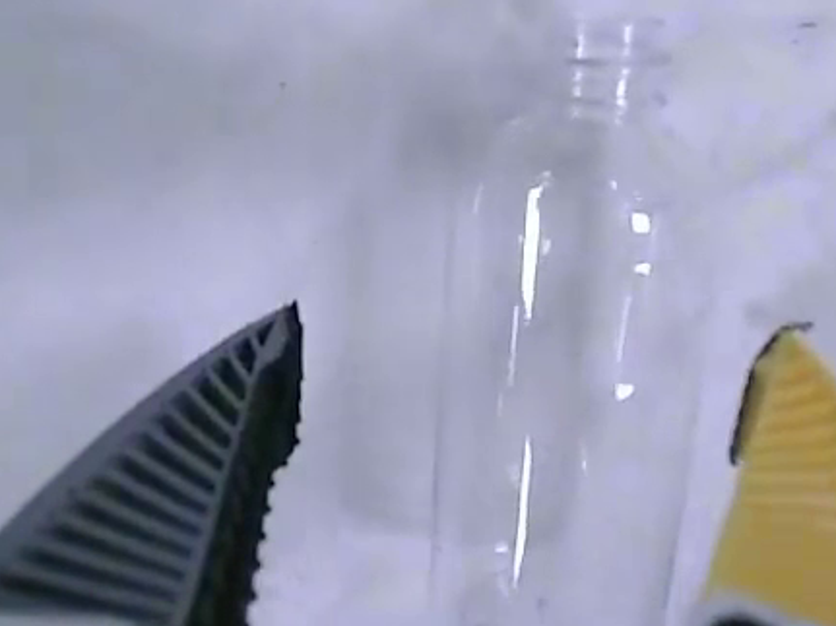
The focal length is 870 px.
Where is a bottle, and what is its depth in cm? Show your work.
Pixel: (569, 371)
Edge pixels: (444, 336), (689, 349)
Apparent size = sqrt((689 - 444)**2 + (349 - 336)**2) = 245 px
Real size ~ 4.8 cm
Depth = focal length * real size / apparent size = 870 * 4.8 / 245 = 17.0 cm
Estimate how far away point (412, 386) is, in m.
0.171
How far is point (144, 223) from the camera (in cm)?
16.2
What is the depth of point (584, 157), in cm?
16.2
